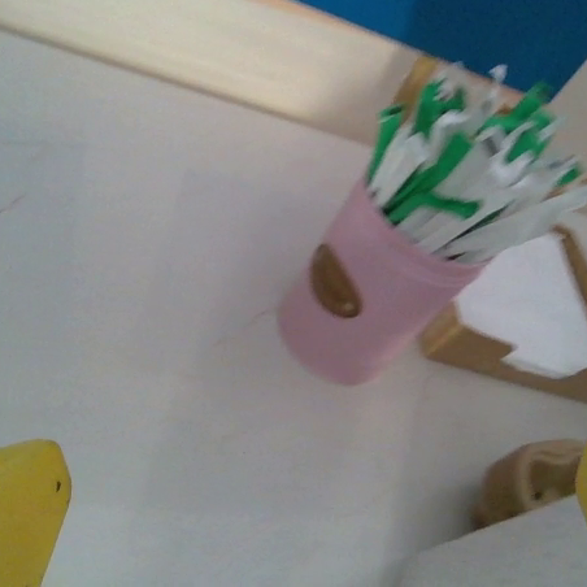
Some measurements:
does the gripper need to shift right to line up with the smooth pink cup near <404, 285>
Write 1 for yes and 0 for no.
1
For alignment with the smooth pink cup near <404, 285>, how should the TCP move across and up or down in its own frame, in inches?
2.1 right, then 2.8 down
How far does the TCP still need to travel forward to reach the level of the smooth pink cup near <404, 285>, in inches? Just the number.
8.5
